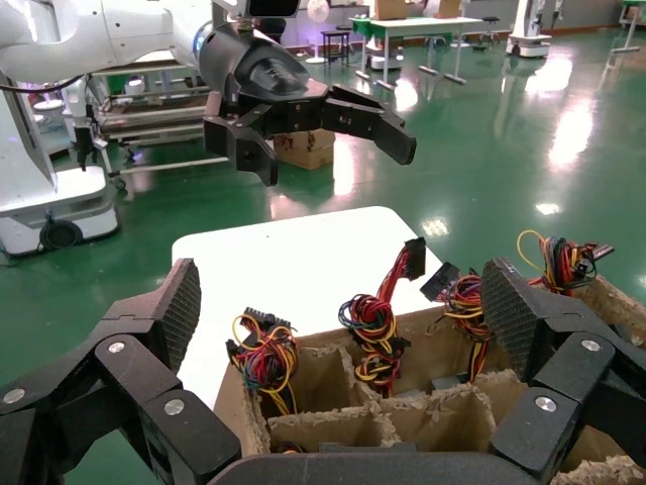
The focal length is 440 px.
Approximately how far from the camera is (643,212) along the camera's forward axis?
8.872 ft

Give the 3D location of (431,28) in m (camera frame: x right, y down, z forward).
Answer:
(1.352, -2.668, 5.545)

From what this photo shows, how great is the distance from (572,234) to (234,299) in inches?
89.74

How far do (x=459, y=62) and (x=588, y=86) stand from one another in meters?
1.729

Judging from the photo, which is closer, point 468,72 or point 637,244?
point 637,244

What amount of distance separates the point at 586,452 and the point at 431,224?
2.278 m

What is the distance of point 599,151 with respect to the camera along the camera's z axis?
3497 millimetres

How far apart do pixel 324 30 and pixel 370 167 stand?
14.459 ft

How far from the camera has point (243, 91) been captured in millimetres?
351

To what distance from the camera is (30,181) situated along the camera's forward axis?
2.208 meters

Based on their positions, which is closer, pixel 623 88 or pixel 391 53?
pixel 623 88

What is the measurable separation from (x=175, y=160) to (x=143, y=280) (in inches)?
62.16

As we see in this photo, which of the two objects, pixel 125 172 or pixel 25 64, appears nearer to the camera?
pixel 25 64

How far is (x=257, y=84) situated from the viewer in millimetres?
357

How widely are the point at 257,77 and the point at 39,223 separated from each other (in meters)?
2.406

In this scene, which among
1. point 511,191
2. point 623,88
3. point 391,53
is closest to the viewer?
point 511,191

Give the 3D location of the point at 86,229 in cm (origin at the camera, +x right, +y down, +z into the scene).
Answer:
(-132.2, -7.1, 241.1)

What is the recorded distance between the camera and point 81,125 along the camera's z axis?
204.7 cm

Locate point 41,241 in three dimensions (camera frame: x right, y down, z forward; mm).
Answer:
(-1510, -3, 2307)

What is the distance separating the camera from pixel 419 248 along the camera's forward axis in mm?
454

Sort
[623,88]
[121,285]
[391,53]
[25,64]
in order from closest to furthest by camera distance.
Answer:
[25,64], [121,285], [623,88], [391,53]

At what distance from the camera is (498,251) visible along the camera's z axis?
2386mm

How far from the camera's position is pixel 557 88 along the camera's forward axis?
5008 mm
